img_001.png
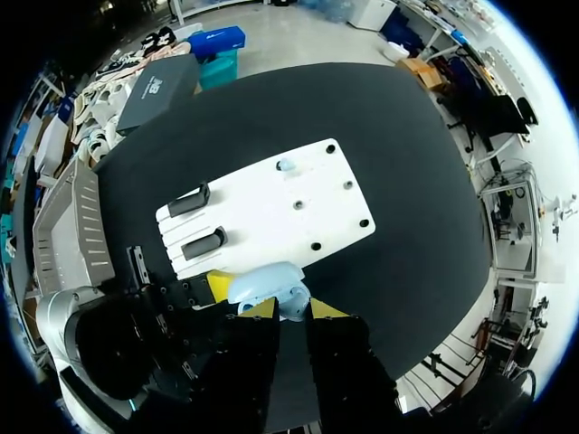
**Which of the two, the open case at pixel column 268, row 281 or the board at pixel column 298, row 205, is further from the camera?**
The board is further.

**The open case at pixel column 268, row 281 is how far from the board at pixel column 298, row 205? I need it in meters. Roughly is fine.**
About 0.16 m, straight-line.

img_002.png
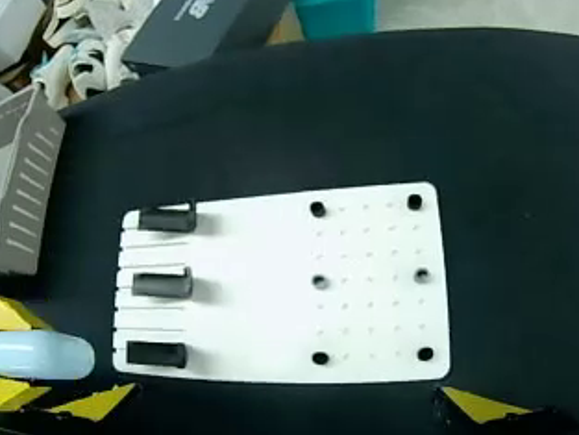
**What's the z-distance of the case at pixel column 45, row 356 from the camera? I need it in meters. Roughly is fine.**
It's 0.14 m away.

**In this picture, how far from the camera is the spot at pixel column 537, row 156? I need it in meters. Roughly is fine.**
Approximately 0.30 m.

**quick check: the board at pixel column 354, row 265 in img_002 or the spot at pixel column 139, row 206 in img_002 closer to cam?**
The board at pixel column 354, row 265 in img_002 is closer.

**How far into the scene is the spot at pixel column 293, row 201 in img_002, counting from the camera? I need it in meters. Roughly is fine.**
0.34 m, roughly.

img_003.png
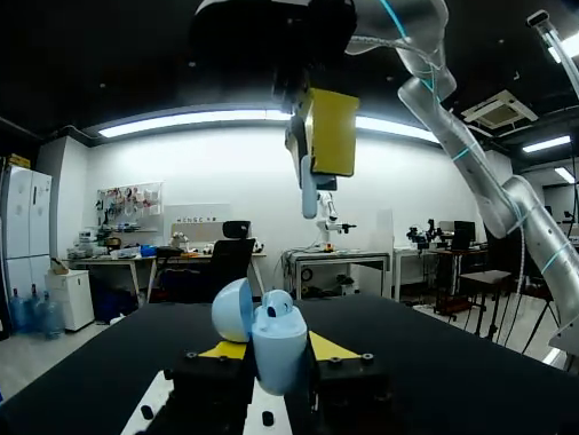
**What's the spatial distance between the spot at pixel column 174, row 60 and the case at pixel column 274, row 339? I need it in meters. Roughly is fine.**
Close to 3.46 m.

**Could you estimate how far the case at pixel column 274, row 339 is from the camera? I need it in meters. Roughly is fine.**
It's 0.08 m away.

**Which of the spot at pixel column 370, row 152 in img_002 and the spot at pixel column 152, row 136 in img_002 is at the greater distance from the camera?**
That would be the spot at pixel column 152, row 136 in img_002.

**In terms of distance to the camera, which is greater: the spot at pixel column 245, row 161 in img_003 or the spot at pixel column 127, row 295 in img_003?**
The spot at pixel column 245, row 161 in img_003 sits farther back.

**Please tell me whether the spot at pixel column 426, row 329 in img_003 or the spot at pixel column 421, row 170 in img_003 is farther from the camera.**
The spot at pixel column 421, row 170 in img_003, it's more distant.

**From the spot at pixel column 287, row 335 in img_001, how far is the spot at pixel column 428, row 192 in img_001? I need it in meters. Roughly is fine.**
About 0.36 m, straight-line.

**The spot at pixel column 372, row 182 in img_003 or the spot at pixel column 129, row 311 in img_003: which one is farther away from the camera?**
The more distant is the spot at pixel column 372, row 182 in img_003.

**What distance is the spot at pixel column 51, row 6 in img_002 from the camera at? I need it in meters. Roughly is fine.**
Its depth is about 1.36 m.

